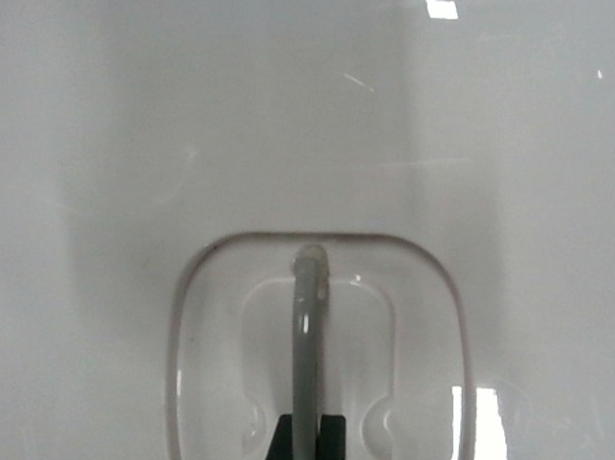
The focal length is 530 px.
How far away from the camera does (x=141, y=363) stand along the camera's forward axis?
0.602 ft

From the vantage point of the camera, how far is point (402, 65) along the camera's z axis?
15.9cm

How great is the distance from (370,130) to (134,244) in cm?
8.6

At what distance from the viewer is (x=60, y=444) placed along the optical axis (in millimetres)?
191

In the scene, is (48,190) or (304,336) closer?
(304,336)

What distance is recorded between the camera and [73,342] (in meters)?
0.186

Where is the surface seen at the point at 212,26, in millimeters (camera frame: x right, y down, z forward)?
(-28, -61, 167)

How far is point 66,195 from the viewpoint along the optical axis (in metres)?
0.181

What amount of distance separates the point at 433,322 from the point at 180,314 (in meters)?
0.085

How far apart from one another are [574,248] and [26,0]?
185 millimetres

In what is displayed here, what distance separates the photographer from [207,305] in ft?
0.593

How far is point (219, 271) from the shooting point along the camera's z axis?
0.585ft

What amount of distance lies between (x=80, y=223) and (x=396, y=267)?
10.5 centimetres

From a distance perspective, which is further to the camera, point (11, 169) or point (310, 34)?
point (11, 169)

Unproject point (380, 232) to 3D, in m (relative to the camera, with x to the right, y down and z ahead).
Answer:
(0.023, 0.001, 0.165)

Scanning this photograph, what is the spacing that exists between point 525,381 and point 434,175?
7.1cm

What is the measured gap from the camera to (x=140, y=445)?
18.6 cm

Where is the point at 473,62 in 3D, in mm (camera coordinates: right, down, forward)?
(49, -49, 155)

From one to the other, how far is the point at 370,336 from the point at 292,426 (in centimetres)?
4.0

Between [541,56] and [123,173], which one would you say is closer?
[541,56]

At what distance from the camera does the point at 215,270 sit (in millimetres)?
179
